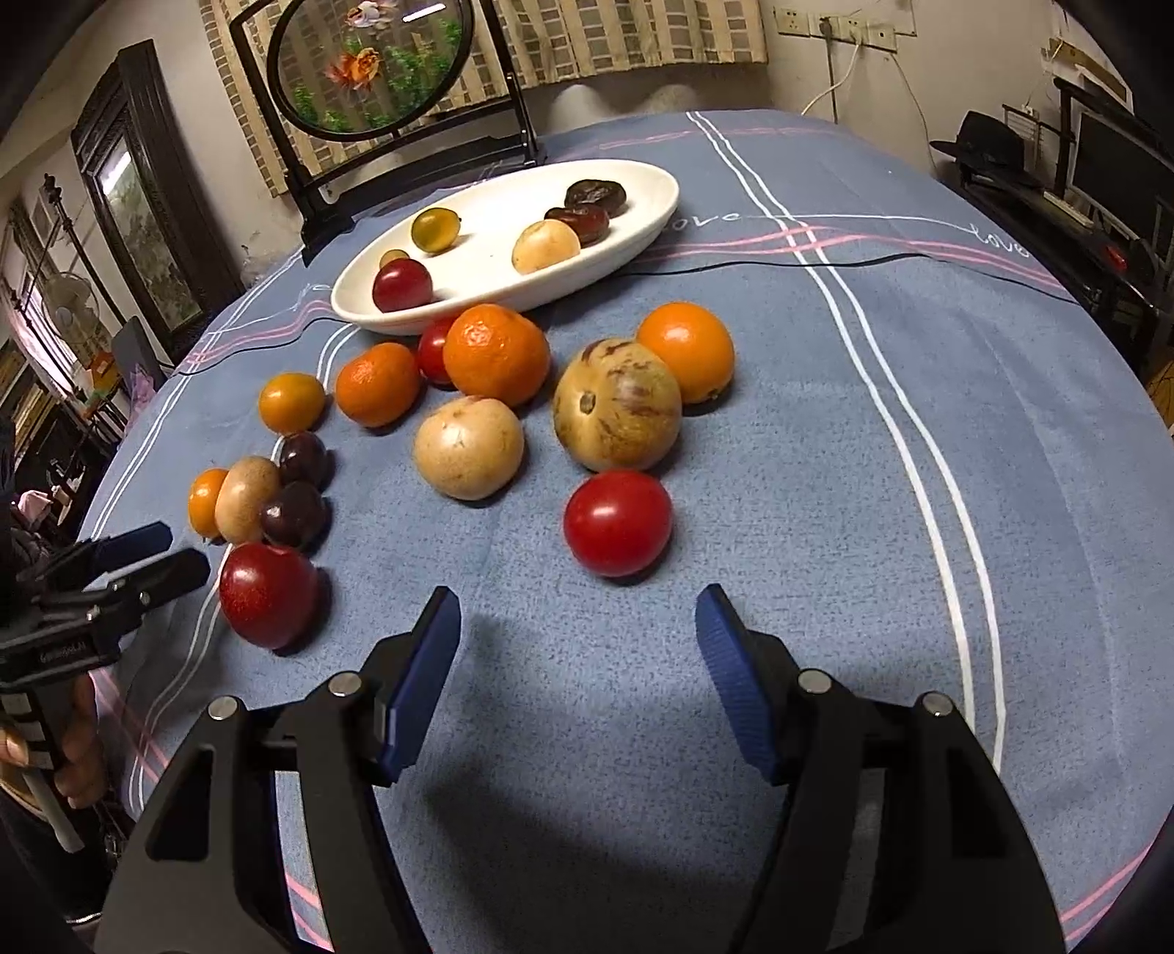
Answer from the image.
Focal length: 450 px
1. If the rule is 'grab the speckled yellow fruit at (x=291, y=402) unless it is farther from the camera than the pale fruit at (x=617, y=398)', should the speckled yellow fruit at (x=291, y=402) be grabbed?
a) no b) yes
a)
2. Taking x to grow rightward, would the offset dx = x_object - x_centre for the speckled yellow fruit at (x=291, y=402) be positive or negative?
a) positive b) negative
b)
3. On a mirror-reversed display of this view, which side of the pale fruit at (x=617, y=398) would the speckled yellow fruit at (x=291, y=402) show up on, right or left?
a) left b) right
b)
